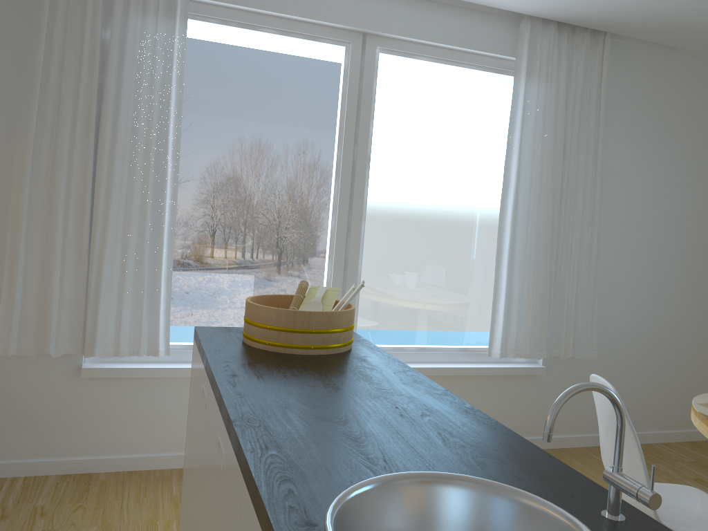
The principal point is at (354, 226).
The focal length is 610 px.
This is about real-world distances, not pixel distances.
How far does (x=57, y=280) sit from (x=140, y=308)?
40 centimetres

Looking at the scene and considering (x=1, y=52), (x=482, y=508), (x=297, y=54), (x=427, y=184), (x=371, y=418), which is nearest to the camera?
(x=482, y=508)

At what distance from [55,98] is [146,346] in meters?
1.29

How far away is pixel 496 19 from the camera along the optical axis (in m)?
3.74

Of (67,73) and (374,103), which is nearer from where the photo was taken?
(67,73)

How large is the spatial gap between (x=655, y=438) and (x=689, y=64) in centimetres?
261

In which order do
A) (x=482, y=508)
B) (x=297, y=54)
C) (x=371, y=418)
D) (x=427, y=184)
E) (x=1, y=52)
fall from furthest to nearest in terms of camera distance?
1. (x=427, y=184)
2. (x=297, y=54)
3. (x=1, y=52)
4. (x=371, y=418)
5. (x=482, y=508)

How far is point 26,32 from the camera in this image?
115 inches

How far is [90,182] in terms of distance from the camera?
297cm

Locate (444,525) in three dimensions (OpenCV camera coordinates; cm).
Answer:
(16, 51, 106)

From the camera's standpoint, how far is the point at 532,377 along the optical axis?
3927 millimetres

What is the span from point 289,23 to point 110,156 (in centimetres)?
121

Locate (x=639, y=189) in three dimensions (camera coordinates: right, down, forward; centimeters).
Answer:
(193, -26, 414)

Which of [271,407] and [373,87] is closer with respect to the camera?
[271,407]

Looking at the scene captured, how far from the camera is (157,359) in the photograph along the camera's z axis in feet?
10.6

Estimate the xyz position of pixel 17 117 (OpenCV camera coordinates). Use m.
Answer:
(-1.61, -0.52, 2.93)

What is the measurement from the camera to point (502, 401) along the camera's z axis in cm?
386

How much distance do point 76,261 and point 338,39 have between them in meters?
1.84

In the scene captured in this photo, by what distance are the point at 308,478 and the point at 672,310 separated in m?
3.99

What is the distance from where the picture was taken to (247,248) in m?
3.40

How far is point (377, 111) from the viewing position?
3618 mm

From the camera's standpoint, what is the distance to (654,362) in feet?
13.9

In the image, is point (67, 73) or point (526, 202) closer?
point (67, 73)
